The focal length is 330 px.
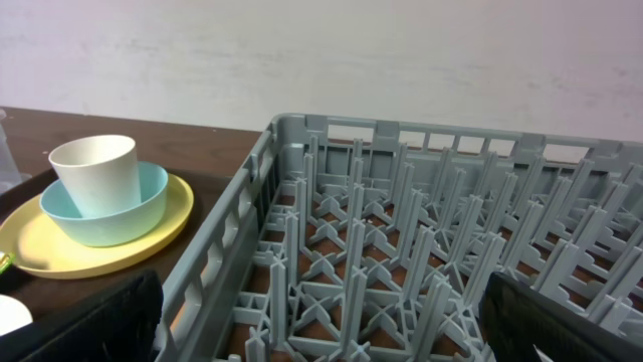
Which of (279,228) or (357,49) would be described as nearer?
(279,228)

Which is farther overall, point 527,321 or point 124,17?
point 124,17

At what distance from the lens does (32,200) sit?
35.8 centimetres

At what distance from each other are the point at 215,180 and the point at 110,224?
0.167 metres

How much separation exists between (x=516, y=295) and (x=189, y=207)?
14.10 inches

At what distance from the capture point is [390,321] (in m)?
0.262

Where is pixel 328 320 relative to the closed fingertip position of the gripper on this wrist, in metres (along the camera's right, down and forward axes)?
(0.008, 0.078, 0.165)

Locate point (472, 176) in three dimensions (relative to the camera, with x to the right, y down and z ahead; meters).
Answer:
(0.190, -0.004, 0.400)

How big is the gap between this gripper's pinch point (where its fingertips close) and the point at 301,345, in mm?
168

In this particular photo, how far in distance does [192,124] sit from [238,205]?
437 mm

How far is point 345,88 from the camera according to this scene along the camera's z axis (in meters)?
0.569

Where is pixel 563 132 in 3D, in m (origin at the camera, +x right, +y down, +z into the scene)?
(0.415, -0.080, 0.548)

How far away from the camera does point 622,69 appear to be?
0.492m

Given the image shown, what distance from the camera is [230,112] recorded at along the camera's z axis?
0.623 meters

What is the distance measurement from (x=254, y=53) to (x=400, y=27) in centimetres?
24.6

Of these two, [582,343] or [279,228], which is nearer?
[582,343]

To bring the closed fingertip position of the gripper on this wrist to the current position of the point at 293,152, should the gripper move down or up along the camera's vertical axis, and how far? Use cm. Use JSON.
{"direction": "up", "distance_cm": 7.2}

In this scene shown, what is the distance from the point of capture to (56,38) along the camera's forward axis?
1.984ft

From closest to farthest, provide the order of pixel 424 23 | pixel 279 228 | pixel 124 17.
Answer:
pixel 279 228 < pixel 424 23 < pixel 124 17

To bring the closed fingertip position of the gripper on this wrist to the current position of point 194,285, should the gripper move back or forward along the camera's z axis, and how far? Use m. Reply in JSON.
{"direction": "forward", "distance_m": 0.095}

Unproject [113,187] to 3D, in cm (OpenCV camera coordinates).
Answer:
(-20.4, 0.8, 32.1)

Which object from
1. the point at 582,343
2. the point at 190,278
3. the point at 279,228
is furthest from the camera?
the point at 279,228

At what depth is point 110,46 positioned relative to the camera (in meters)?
0.597

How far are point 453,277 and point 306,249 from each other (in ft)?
0.476

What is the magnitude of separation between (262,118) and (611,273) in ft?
1.759

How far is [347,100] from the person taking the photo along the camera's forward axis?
1.893 feet

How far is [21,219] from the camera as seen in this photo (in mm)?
339
